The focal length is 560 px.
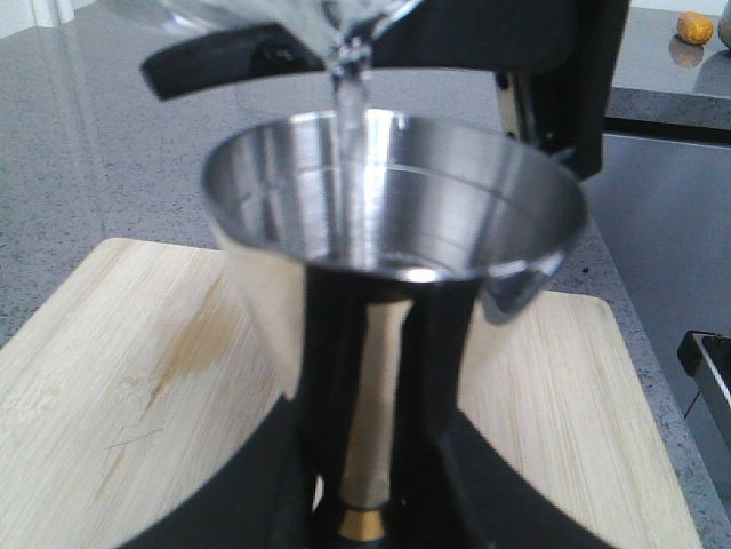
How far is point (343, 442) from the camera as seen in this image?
0.085m

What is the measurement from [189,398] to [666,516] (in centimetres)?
18.2

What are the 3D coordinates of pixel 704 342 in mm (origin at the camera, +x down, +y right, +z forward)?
(66, 246, 414)

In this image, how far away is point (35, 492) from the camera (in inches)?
7.48

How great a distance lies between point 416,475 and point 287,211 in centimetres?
5.8

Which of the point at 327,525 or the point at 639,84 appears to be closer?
the point at 327,525

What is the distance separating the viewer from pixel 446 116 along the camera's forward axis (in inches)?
22.13

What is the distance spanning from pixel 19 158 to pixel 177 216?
15.0 cm

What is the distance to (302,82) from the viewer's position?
0.609 meters

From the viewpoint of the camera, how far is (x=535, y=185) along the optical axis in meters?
0.110

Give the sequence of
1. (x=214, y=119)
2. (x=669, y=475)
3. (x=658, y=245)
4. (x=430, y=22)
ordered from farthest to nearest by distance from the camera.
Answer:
(x=658, y=245) → (x=214, y=119) → (x=669, y=475) → (x=430, y=22)

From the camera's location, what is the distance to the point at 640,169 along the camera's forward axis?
0.752m

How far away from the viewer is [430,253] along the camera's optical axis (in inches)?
5.24

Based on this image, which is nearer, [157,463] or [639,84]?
[157,463]

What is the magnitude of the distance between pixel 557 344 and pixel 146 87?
0.474 meters

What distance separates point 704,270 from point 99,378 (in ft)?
2.755

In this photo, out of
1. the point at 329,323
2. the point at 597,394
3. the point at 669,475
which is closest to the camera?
the point at 329,323

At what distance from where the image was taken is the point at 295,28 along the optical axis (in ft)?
0.294

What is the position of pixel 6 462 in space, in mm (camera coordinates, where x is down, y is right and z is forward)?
(74, -126, 198)

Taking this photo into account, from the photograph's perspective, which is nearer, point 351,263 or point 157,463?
point 351,263

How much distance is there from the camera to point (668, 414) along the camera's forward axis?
0.260 meters

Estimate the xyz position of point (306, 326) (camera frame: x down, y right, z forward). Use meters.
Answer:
(0.009, -0.007, 0.070)

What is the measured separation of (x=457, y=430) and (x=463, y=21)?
6.8 centimetres
